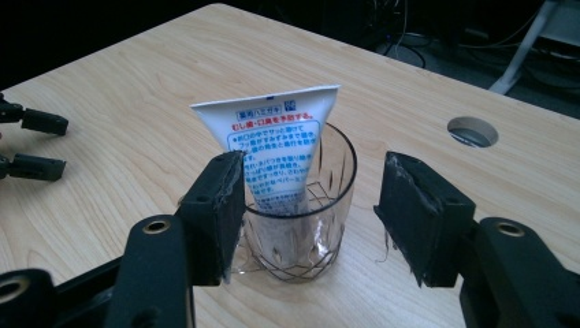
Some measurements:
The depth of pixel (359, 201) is 26.5 cm.
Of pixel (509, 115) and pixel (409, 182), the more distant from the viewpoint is pixel (509, 115).
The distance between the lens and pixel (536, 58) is 156.2 cm.
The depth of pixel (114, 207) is 28.0 cm.
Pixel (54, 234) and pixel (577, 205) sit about 45.4 cm from each other.
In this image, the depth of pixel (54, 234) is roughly 26.3 cm.
